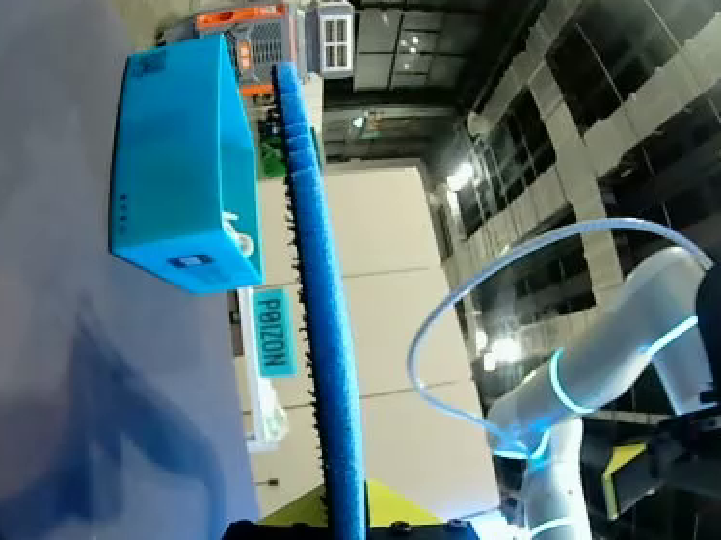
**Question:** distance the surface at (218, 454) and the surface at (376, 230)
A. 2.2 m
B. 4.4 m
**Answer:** A

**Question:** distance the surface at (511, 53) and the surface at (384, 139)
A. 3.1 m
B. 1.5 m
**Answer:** A

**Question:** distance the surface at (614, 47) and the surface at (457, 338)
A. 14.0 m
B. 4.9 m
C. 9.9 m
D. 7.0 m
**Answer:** B

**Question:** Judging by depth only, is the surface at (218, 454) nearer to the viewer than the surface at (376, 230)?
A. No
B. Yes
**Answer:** B

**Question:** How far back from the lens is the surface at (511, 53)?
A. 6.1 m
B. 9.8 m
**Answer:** A

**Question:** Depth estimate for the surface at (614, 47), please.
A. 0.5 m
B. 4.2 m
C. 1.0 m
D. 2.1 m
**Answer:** B

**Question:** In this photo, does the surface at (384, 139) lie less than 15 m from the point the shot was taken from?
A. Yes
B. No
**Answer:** A

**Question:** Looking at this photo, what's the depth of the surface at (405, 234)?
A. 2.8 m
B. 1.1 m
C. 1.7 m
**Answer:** A

